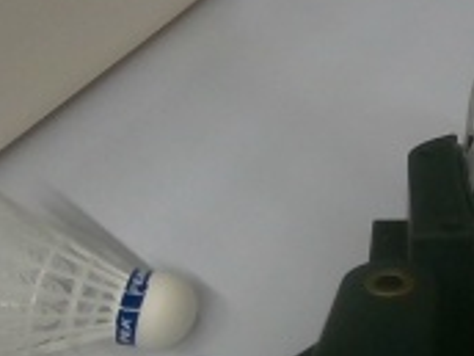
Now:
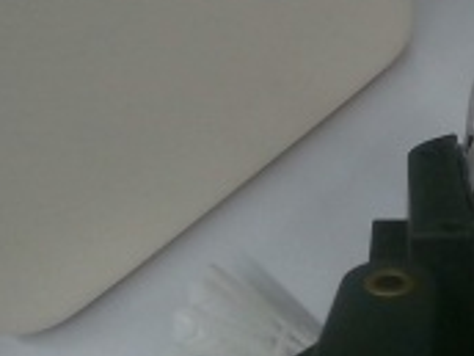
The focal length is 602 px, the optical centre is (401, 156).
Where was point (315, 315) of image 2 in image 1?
[119, 238]
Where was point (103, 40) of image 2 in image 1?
out of view
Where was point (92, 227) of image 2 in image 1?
out of view
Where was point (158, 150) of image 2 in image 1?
out of view
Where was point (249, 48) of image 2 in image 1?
out of view
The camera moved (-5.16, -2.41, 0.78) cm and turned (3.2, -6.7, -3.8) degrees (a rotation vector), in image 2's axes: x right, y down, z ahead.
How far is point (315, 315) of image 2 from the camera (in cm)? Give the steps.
Match in image 1: (119, 238)
Lens distortion: small
With the camera's turn undone = (119, 238) rotated by (-3.2, 6.7, 3.8) degrees = (193, 252)
Parallax in x = 193 - 315 = -122 px
Pixels from centre = 193 - 401 = -208 px
Depth = (focal length * move right - pixels from centre * move ahead) / parallax = (602 * (-5.16) - (-208) * 0.78) / (-122) = (-3106.32 - (-162.24)) / (-122) = -2944.08 / (-122) = 24.1 cm
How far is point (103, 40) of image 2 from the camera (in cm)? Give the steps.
Match in image 1: out of view, so can't triangulate
Depth by eye ≈ 17.8 cm
